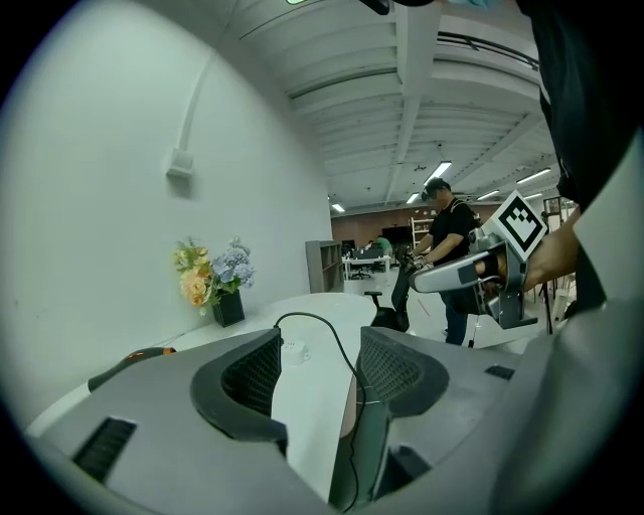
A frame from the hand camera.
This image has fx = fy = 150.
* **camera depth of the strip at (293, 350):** 306mm
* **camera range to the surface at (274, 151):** 964mm
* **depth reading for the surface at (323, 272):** 1415mm
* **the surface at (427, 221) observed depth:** 4228mm
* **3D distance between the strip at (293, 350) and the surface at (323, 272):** 1114mm
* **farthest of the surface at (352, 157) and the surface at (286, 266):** The surface at (352, 157)
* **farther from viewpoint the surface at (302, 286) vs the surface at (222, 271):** The surface at (302, 286)
